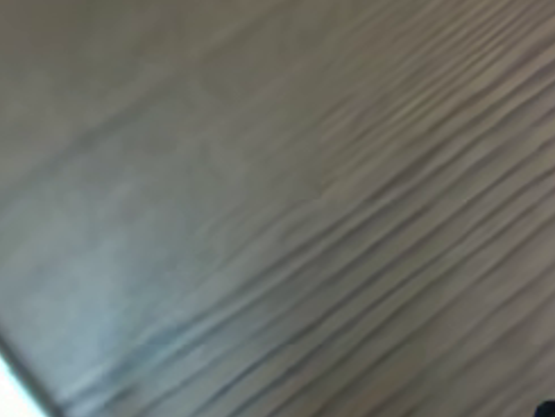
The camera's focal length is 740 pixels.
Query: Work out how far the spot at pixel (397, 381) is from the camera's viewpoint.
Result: around 289 mm
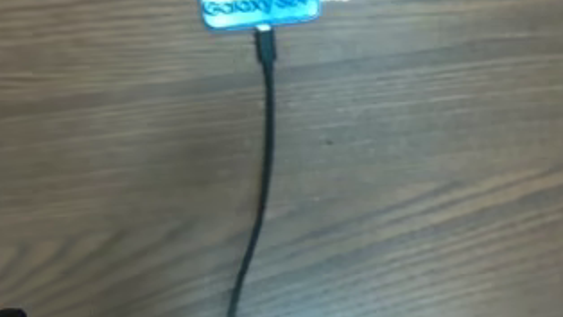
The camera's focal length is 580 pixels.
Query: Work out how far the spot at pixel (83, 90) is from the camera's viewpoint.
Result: around 381 mm
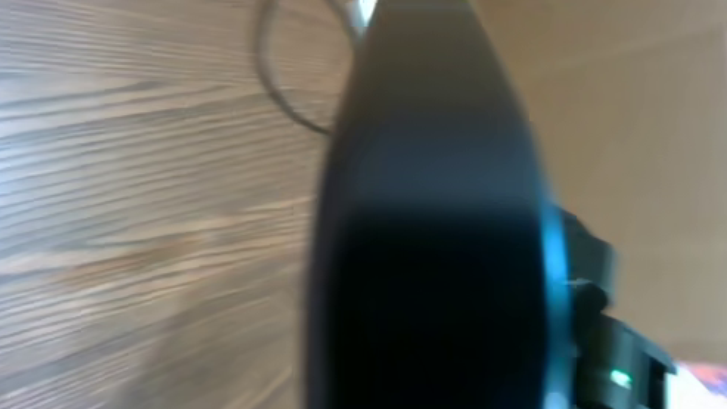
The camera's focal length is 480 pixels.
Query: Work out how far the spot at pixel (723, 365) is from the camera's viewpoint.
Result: around 838 mm
